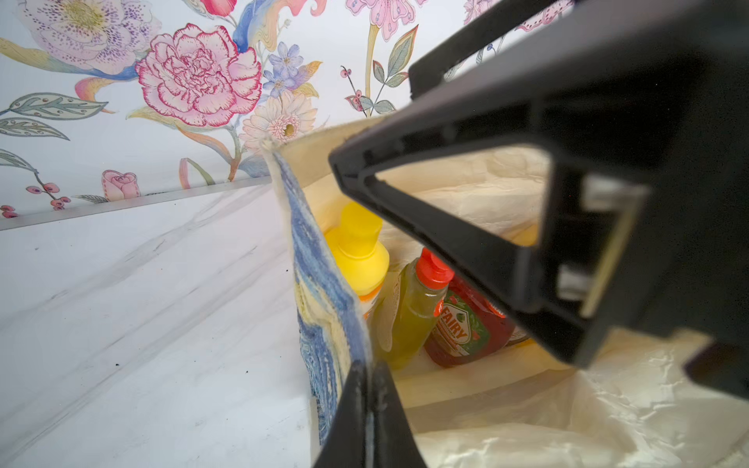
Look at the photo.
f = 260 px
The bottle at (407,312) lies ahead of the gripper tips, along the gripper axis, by 0.114 metres.
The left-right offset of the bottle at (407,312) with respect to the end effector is 0.032 metres to the right.
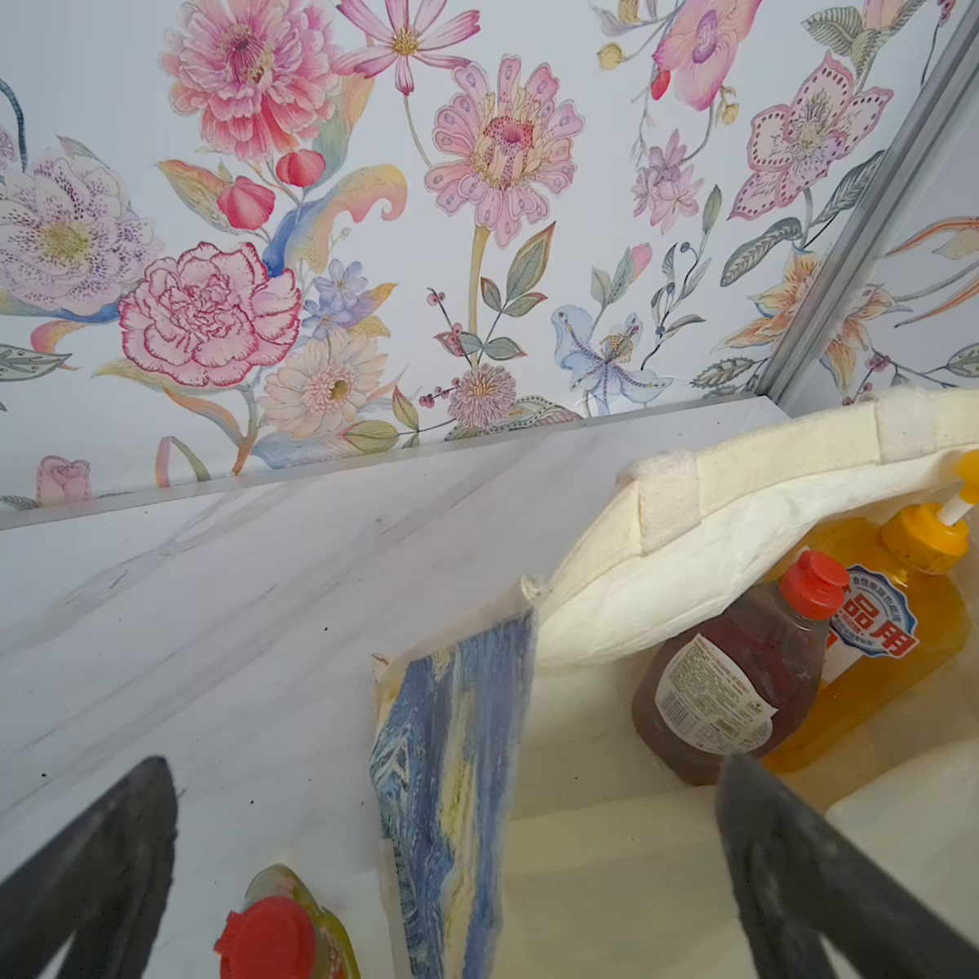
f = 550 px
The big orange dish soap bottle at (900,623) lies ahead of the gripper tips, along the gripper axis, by 0.168 metres.
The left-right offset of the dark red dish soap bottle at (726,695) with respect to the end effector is 0.173 metres to the right.
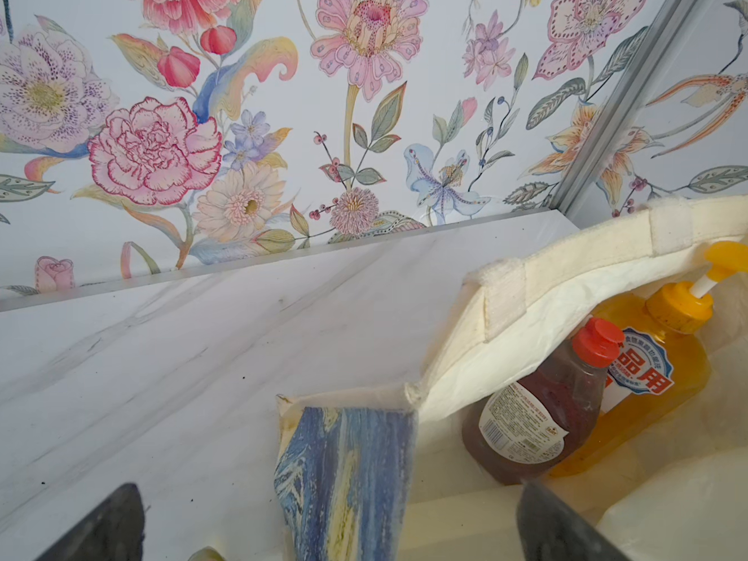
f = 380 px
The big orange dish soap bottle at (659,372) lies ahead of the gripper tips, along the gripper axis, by 0.162 metres.
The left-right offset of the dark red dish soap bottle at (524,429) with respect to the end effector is 0.170 metres to the right.
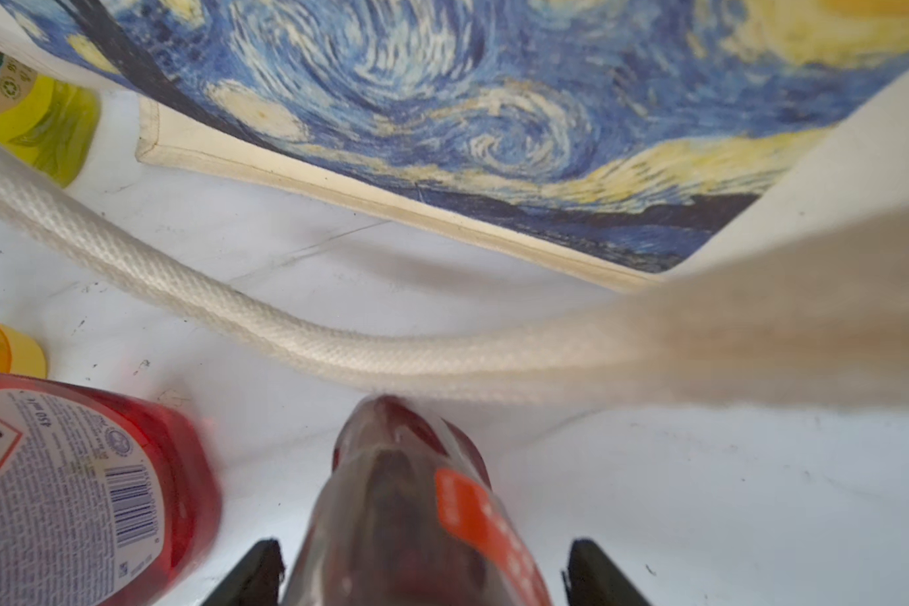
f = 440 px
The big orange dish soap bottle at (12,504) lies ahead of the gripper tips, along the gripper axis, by 0.028 metres.
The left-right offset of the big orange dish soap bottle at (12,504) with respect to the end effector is 0.120 metres to the left.
